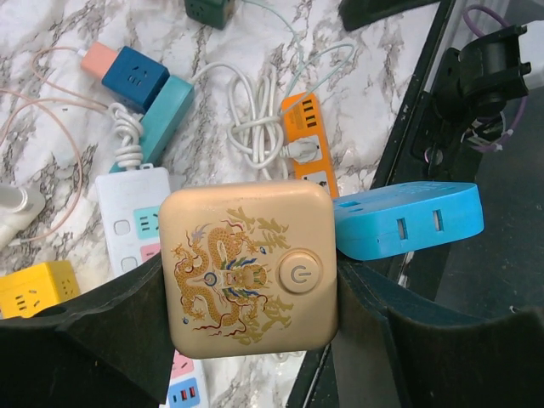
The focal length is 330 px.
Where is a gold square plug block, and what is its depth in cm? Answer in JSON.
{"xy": [252, 264], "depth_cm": 10.4}
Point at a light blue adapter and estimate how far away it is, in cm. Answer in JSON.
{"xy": [408, 221], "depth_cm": 11.0}
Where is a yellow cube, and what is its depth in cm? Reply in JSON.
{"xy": [38, 300], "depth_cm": 36.4}
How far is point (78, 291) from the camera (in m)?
0.418
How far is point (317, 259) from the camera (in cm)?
10.5
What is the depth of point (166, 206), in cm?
10.3
